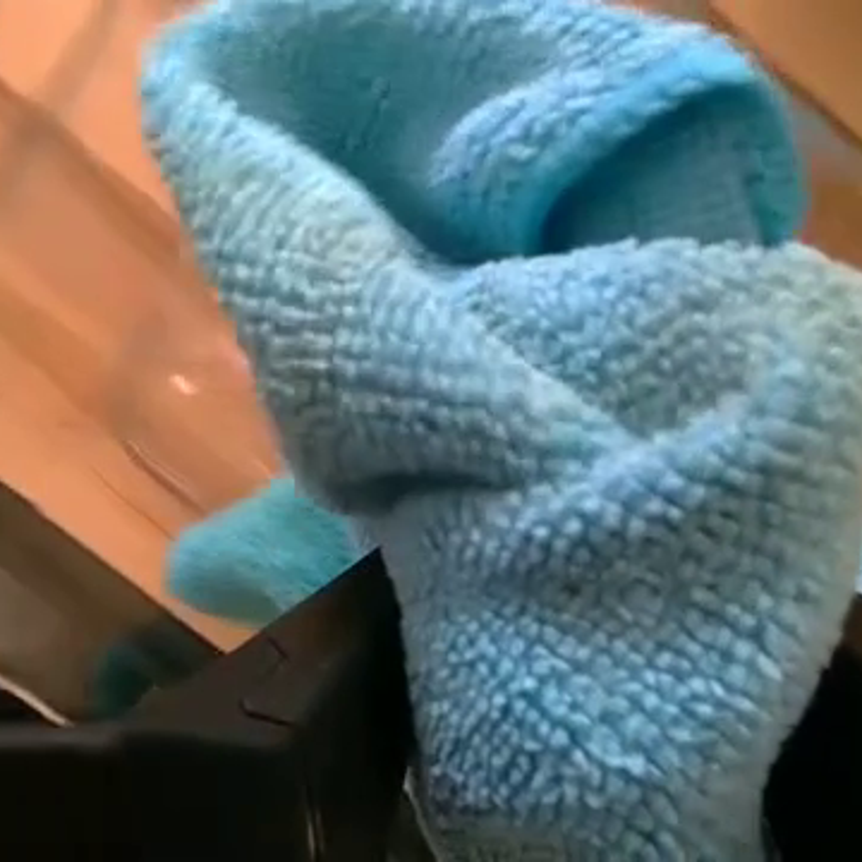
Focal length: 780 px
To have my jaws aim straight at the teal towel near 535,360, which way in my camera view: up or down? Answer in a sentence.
In the wrist camera frame, the gripper points at the teal towel near 535,360 by going up.
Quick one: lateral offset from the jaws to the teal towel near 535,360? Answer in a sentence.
Measured sideways from the fingers, the position of the teal towel near 535,360 is 0.8 cm to the left.
